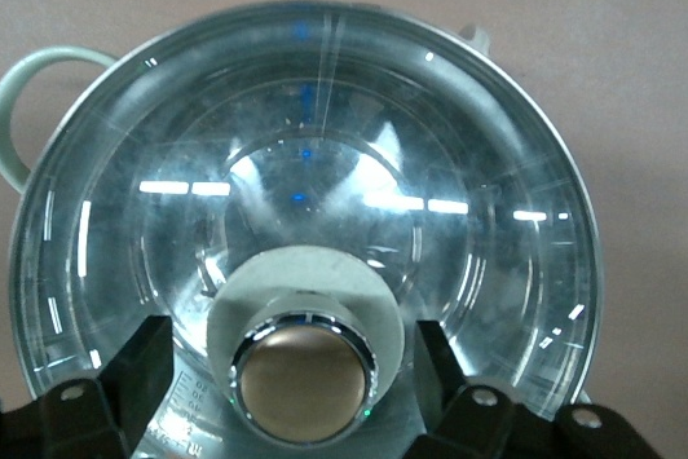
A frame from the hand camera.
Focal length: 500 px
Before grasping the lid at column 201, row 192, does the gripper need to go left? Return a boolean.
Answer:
True
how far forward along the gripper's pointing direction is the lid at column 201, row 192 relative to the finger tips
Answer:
102 millimeters in the pointing direction.
